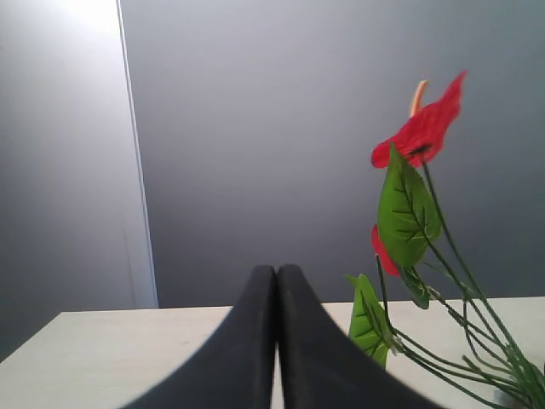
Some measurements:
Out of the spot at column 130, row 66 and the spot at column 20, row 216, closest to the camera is the spot at column 130, row 66.
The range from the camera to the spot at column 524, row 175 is seventy-nine centimetres.
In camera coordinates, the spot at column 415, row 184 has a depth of twenty-eight centimetres.
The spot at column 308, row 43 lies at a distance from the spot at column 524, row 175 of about forty-eight centimetres.
